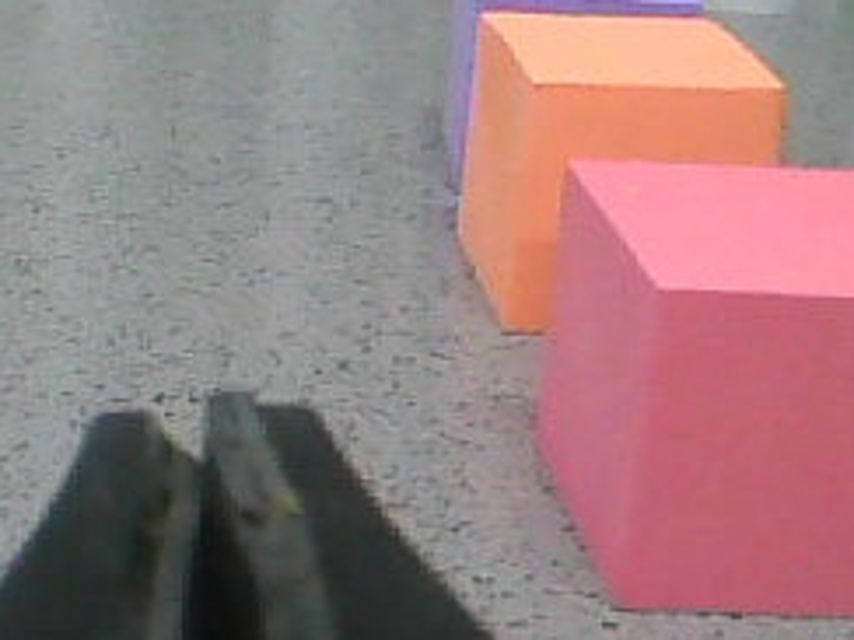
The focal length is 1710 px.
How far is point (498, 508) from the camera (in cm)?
32.4
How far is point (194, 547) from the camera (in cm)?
11.0
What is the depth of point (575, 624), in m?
0.29
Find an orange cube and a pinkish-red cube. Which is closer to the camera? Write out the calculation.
Orange cube: at (663, 89), depth ~ 38.0 cm
Pinkish-red cube: at (778, 351), depth ~ 27.9 cm
Comparison: 27.9 < 38.0
Answer: pinkish-red cube
